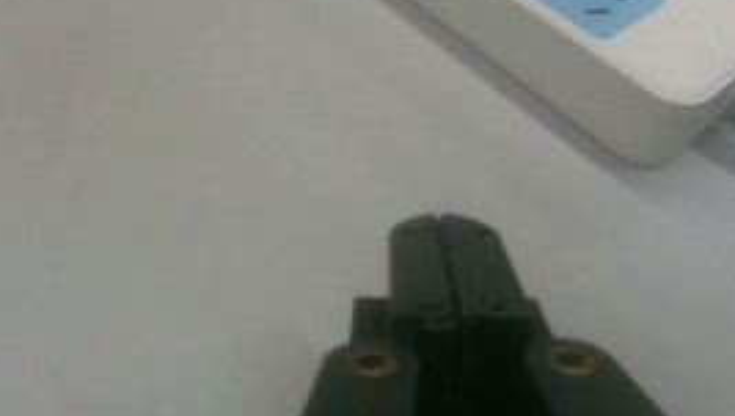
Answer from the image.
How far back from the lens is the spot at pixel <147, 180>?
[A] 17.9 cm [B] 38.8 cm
[A]
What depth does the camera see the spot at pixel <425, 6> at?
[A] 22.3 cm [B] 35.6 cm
[A]
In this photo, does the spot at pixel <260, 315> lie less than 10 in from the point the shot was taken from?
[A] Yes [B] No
[A]
